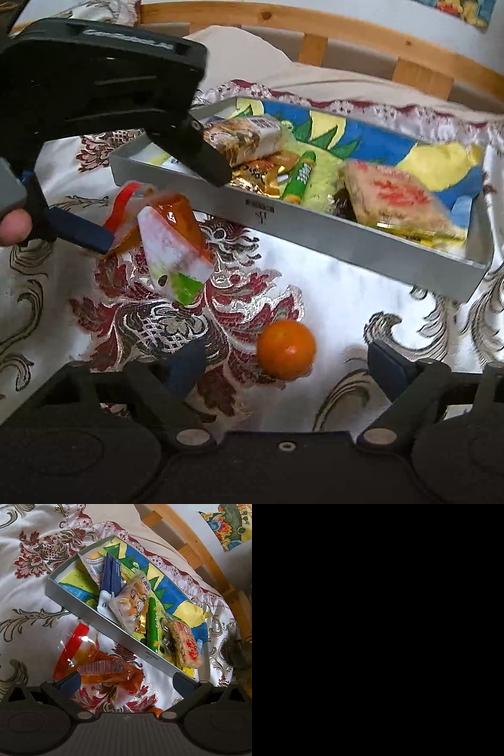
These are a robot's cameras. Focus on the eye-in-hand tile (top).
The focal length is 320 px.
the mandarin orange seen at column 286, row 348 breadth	3.3 cm
